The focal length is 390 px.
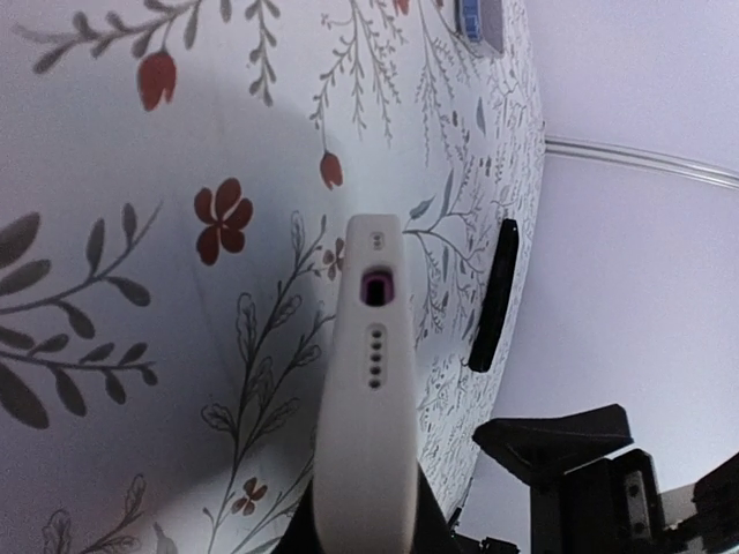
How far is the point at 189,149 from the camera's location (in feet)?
0.213

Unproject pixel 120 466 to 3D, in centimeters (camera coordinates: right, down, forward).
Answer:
(-4.8, 3.8, 6.0)

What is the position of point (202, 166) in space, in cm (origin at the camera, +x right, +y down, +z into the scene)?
(-3.1, -2.0, 6.8)

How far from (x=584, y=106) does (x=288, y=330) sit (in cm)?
68.2

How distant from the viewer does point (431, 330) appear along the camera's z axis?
21.6cm

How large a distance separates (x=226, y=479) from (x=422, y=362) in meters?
0.142

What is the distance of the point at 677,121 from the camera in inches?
19.20

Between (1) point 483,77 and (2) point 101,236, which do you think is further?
(1) point 483,77

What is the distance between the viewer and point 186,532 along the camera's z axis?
0.252 feet

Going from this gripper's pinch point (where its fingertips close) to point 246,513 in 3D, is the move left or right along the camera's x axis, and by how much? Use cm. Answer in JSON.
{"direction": "left", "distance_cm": 3.5}

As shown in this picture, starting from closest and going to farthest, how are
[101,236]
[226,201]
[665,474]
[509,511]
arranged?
[101,236] → [226,201] → [665,474] → [509,511]

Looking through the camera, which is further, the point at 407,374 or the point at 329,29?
the point at 329,29

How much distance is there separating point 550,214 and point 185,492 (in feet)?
2.633

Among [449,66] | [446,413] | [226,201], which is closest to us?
[226,201]

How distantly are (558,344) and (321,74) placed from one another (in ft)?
2.475

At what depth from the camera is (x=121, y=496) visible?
60 mm

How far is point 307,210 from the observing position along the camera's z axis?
0.327ft

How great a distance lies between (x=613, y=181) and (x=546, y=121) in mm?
192

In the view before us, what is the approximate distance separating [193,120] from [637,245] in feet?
2.695

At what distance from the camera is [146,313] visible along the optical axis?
6.3 centimetres

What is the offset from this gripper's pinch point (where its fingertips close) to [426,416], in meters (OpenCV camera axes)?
(0.041, 0.045, 0.158)

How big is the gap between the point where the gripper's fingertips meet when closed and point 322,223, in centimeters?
6.8

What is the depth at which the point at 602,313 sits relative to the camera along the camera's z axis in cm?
67.5

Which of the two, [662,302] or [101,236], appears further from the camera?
[662,302]

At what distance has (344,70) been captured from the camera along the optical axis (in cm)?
10.0

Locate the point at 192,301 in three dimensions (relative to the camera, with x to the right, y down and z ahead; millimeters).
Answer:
(-34, 6, 73)

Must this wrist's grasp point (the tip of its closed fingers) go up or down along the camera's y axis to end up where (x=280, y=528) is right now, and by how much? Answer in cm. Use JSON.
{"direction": "down", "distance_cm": 3.7}
